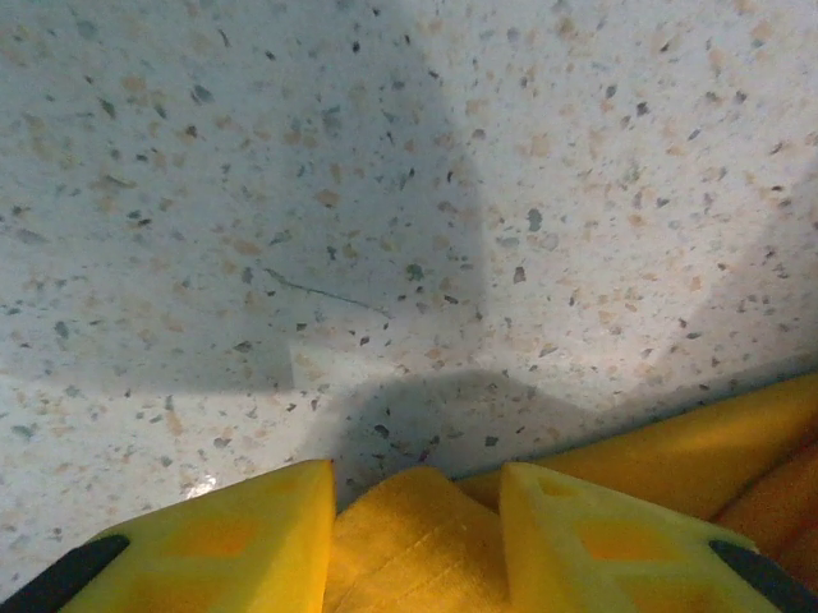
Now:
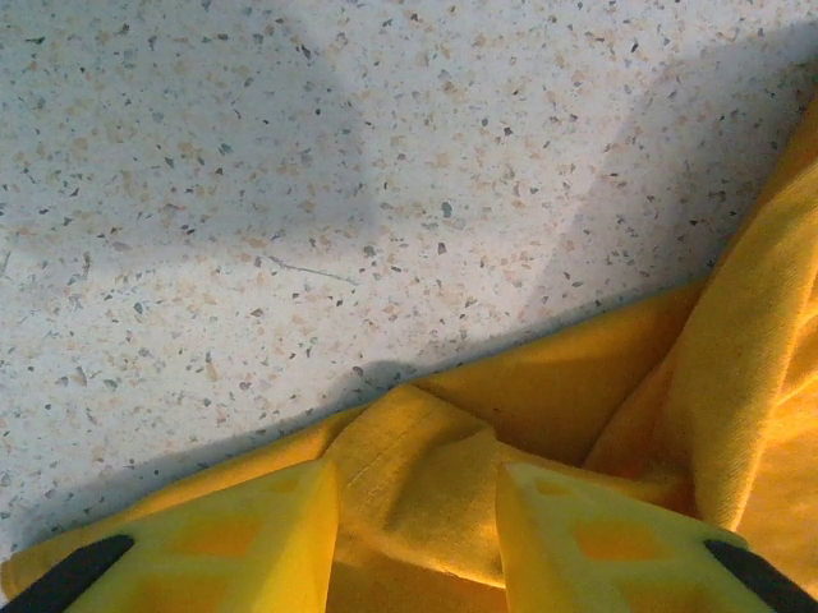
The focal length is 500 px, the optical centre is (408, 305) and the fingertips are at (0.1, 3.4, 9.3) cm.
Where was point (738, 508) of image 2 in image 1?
out of view
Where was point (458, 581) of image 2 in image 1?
out of view
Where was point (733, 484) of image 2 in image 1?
out of view
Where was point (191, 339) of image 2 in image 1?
[143, 377]
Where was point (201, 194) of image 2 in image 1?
[161, 165]
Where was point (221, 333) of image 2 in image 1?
[189, 372]
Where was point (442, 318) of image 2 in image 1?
[506, 369]
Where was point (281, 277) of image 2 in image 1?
[282, 300]
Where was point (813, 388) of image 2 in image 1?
out of view
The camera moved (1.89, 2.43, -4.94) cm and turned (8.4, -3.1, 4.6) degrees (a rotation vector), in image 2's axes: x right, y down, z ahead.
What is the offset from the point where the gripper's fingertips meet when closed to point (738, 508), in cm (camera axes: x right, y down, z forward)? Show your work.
Same point in image 1: out of view, so can't triangulate
Depth: about 12.7 cm
Right of the camera = (x - centre x) * depth / focal length = (738 - 408) * 12.7 / 500 = 8.4 cm
Down from the camera = (y - centre y) * depth / focal length = (508 - 305) * 12.7 / 500 = 5.2 cm
From the fingertips = (right, down, depth) - fingertips = (8.4, 5.2, 12.7) - (0.1, 3.4, 9.3) = (8.3, 1.8, 3.4) cm
Between the fingers? no
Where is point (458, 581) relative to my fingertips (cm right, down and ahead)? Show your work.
Same point in image 1: out of view, so can't triangulate
Depth: about 15.2 cm
Right of the camera = (x - centre x) * depth / focal length = (458 - 408) * 15.2 / 500 = 1.5 cm
Down from the camera = (y - centre y) * depth / focal length = (581 - 305) * 15.2 / 500 = 8.4 cm
From the fingertips = (right, down, depth) - fingertips = (1.5, 8.4, 15.2) - (0.1, 3.4, 9.3) = (1.4, 5.0, 5.9) cm
Between the fingers? no
